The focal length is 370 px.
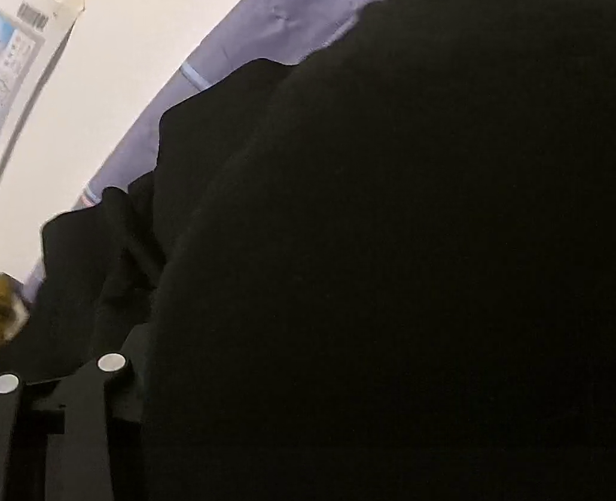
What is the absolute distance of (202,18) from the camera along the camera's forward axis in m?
0.230

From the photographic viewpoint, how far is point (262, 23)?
220 millimetres

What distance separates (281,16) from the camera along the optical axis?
0.711 feet

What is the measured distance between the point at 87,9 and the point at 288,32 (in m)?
0.170

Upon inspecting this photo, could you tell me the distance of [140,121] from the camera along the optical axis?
0.268m

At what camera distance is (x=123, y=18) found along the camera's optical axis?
0.219m

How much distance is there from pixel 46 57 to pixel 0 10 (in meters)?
0.071

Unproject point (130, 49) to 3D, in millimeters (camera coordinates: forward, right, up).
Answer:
(236, -140, 159)

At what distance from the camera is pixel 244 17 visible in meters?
0.219

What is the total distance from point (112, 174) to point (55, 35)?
0.140 meters

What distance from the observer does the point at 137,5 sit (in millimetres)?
215

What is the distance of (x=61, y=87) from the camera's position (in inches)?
9.46

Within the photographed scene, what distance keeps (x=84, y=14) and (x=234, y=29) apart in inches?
5.26

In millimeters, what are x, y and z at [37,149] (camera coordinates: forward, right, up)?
(271, -256, 90)

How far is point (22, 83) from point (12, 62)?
23 mm

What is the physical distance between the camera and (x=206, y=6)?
0.735 feet

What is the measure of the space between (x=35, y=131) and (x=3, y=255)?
8.30 inches

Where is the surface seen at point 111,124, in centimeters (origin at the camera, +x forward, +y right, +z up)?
(27.5, -17.2, 10.9)
